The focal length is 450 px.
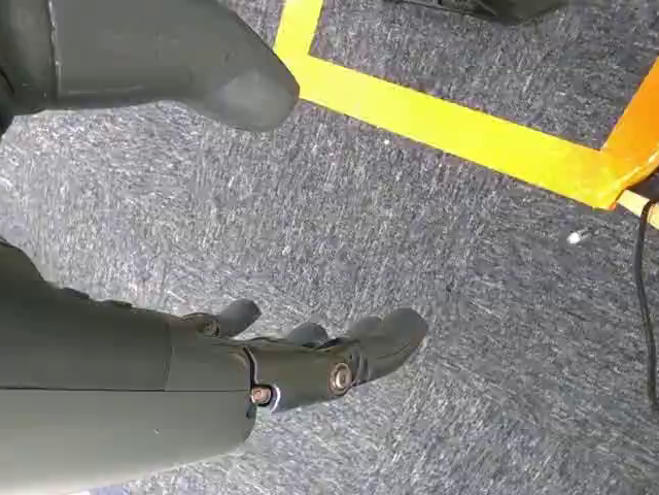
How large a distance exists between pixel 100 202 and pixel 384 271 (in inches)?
25.98

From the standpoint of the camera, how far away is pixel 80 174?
3.186 ft

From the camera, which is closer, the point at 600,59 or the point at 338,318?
the point at 600,59

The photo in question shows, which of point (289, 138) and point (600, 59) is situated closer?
point (600, 59)

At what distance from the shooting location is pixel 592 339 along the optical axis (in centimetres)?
61.7

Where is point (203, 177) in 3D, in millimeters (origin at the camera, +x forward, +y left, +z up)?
(832, 239, 132)

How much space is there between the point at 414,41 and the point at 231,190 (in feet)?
1.294

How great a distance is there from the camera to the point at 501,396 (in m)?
0.685

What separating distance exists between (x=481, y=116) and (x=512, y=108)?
0.127 feet

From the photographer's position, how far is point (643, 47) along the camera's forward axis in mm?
532

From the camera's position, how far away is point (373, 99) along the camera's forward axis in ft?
2.204

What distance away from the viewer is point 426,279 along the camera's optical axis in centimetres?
69.6

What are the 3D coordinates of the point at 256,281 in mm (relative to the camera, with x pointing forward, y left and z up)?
(831, 137, -63)

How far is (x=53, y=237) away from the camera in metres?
1.060

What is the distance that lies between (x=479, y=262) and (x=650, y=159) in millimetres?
235

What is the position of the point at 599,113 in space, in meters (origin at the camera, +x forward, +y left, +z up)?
(0.561, -0.330, 0.163)

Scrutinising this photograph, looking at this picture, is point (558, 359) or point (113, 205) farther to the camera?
point (113, 205)

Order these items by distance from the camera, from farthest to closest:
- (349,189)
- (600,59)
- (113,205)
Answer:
(113,205), (349,189), (600,59)

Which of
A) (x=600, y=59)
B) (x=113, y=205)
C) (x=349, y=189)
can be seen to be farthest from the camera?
(x=113, y=205)

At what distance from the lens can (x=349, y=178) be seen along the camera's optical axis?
71.3 cm

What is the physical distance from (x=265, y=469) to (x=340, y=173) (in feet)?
2.094

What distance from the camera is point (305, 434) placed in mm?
859

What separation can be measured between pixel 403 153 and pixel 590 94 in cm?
24.1
